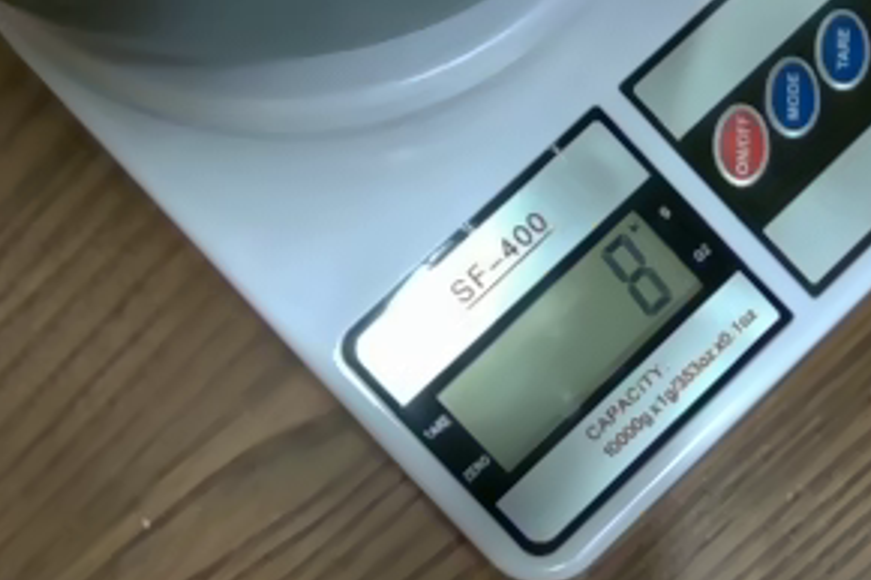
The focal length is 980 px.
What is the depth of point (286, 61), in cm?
16.0
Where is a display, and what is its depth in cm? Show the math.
Pixel: (626, 286)
Opposite edges: (473, 434), (668, 247)
Span in the image = √((668 − 473)² + (434 − 247)²) = 270 px
Actual span ≈ 5.1 cm
Distance = focal length × actual span / span in the image = 980 × 5.1 / 270 = 18.5 cm
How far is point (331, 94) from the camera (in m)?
0.175
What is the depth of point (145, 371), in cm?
20.0
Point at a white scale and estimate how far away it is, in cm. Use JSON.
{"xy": [560, 208], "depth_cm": 18.4}
